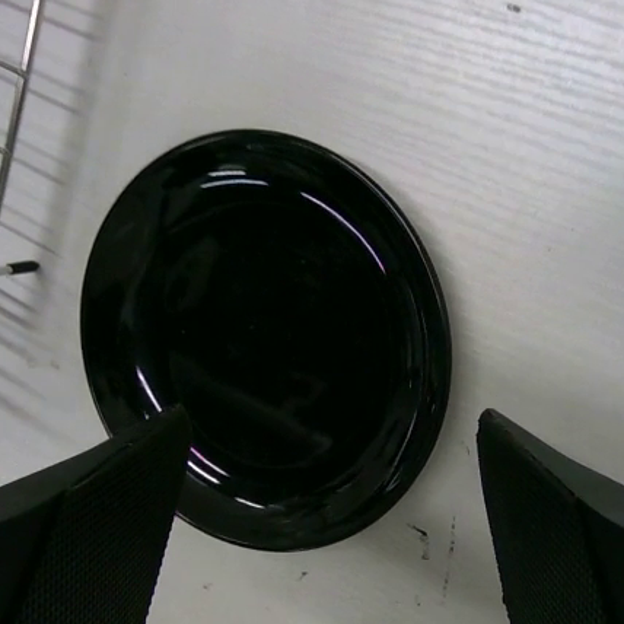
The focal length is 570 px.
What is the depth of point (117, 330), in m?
0.23
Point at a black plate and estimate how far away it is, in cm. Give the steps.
Pixel: (268, 337)
Edges: (133, 178), (402, 496)
Size in pixels = √((402 − 133)² + (496 − 178)²) = 417 px
Actual size ≈ 14.7 cm
Distance = focal length × actual size ÷ size in pixels = 570 × 14.7 ÷ 417 = 20.1 cm
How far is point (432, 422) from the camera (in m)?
0.18
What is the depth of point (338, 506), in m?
0.20
